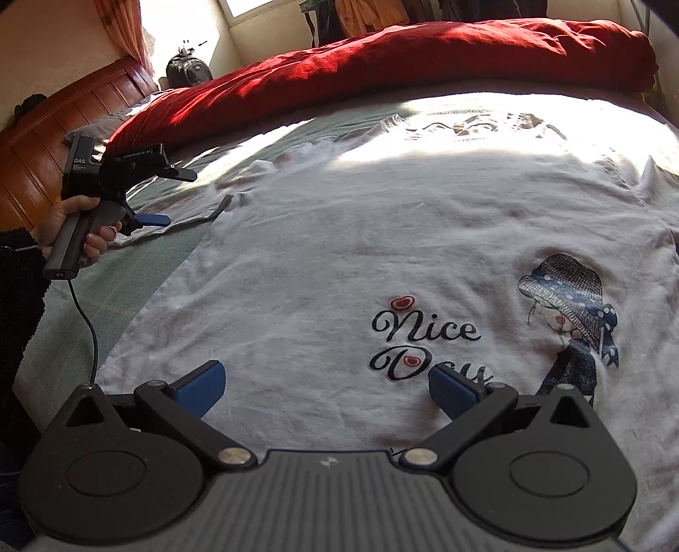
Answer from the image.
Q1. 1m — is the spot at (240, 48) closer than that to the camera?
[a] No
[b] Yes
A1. [a] No

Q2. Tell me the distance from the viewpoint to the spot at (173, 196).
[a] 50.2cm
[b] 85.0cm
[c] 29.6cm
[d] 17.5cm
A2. [a] 50.2cm

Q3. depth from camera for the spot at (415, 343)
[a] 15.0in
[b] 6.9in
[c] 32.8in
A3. [b] 6.9in

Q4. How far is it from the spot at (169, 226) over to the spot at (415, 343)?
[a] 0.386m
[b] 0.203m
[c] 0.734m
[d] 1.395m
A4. [a] 0.386m

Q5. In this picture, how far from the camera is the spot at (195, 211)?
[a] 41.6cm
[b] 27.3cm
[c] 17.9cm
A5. [a] 41.6cm

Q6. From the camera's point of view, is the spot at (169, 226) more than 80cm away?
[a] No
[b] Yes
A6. [a] No

